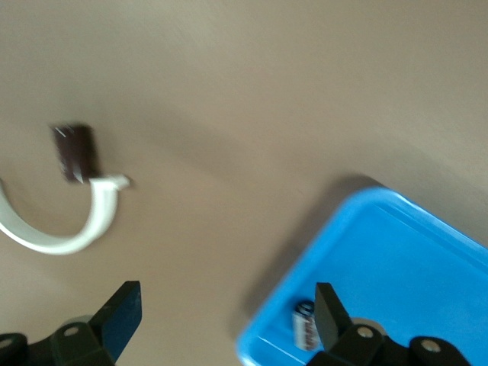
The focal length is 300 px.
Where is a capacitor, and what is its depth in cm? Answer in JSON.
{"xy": [304, 324], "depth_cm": 32.7}
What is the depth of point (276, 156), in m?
0.30
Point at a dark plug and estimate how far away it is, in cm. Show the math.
Position in the image: (77, 152)
Opposite edges: (70, 124), (84, 182)
Size in the image = √((84 - 70)² + (182 - 124)²) = 60 px
Real size ≈ 6.2 cm
Distance from the camera = focal length · real size / size in the image = 300 · 6.2 / 60 = 31.0 cm
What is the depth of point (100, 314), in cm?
11.7
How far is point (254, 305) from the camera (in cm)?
35.7
